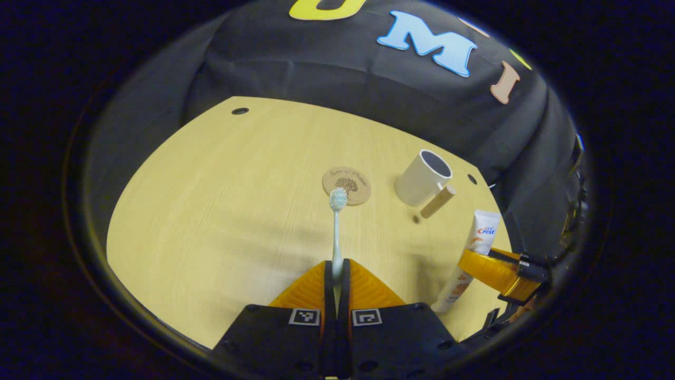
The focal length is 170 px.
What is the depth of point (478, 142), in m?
0.612
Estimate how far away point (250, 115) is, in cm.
44.7
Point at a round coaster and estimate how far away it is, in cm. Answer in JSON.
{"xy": [343, 177], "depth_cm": 36.0}
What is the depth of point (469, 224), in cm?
39.1
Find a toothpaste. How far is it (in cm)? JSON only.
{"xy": [453, 288], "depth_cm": 16.0}
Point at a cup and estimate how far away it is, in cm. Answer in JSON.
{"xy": [427, 174], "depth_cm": 29.6}
